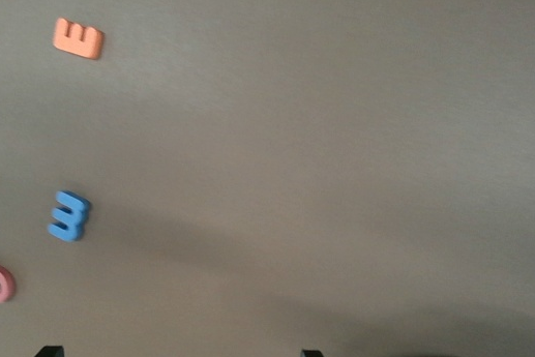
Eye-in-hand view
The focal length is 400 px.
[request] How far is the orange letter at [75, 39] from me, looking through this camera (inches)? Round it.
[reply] Approx. 11 inches
